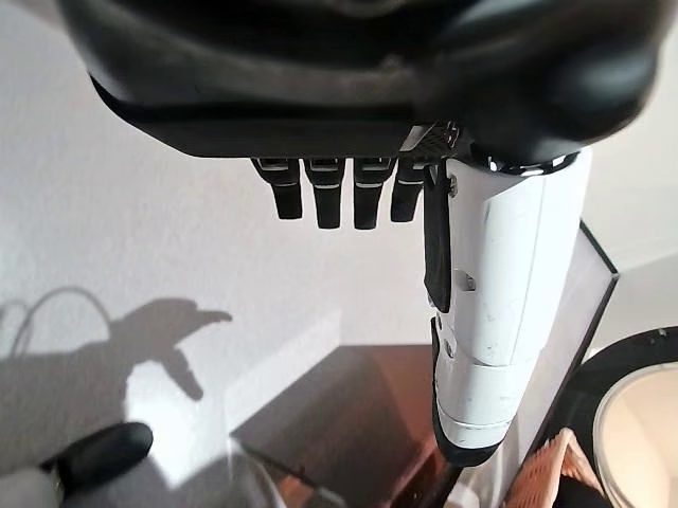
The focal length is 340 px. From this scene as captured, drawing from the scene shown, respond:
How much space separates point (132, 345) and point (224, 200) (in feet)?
0.907

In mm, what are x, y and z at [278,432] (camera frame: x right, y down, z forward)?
(-118, 306, 571)

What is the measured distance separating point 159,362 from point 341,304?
13.37 inches

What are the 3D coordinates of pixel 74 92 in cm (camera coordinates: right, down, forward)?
(-43.7, -25.0, 54.2)

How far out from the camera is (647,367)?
0.564m

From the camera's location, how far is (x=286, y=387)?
0.593 metres

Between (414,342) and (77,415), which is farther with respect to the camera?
(414,342)

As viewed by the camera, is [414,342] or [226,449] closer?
[226,449]

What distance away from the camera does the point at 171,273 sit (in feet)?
1.786

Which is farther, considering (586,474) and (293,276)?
(293,276)

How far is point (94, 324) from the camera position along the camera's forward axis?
19.06 inches

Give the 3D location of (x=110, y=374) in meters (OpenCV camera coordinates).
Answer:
(-0.333, 0.175, 0.478)

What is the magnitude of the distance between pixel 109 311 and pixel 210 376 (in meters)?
0.174

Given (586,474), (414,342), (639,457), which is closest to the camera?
(586,474)

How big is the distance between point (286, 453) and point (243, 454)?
0.239 ft

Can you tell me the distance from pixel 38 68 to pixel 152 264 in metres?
0.350

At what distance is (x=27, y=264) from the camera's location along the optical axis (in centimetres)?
46.9

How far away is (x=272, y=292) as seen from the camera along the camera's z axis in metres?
0.629

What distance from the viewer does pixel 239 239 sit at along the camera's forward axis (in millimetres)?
622

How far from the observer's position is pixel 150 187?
1.853ft

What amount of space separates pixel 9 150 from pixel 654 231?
2.161m

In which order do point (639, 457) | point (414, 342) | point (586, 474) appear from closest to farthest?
point (586, 474) < point (639, 457) < point (414, 342)

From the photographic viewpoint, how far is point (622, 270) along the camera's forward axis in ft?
5.498
